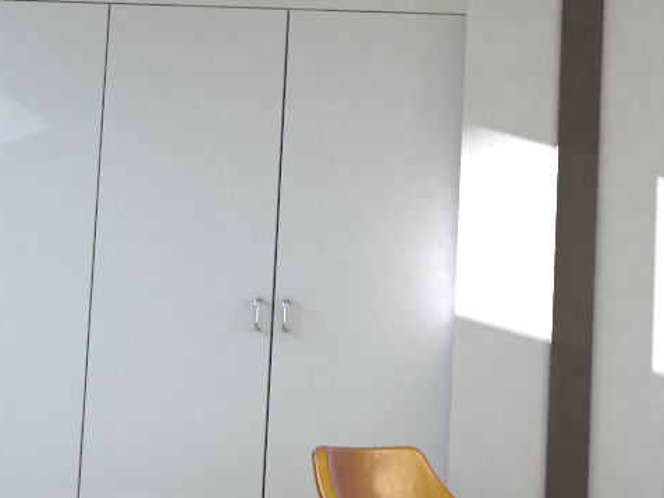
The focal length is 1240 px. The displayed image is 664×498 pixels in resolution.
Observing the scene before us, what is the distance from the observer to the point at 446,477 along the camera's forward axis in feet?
13.8

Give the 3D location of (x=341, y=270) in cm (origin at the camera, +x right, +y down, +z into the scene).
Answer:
(4, 8, 437)

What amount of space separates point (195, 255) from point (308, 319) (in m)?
0.46

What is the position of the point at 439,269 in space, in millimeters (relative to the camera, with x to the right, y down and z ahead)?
(375, 71, 4319)

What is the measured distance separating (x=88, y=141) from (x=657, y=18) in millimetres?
2044

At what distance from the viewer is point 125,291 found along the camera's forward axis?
14.7ft

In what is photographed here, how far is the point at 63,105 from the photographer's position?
4605mm

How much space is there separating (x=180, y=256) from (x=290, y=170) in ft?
1.61

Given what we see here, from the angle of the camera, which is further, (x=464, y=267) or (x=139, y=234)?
(x=139, y=234)

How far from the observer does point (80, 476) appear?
4.42 m

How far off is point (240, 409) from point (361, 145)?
1.02 meters

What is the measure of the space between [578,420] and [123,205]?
1.77m

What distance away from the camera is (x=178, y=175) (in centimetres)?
450

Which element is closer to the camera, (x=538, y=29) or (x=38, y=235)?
(x=538, y=29)

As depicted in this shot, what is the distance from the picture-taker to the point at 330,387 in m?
4.32

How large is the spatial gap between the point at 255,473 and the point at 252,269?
71 cm

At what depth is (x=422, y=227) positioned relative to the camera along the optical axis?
435 centimetres

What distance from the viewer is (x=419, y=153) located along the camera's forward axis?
4.39 meters

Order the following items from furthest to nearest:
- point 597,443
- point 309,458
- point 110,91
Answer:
1. point 110,91
2. point 309,458
3. point 597,443

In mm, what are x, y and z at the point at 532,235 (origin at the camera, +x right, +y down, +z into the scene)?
(675, -46, 4136)

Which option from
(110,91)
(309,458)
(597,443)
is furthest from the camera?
(110,91)

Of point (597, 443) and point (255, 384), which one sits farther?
point (255, 384)

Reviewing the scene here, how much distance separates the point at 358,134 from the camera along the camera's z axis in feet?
14.5
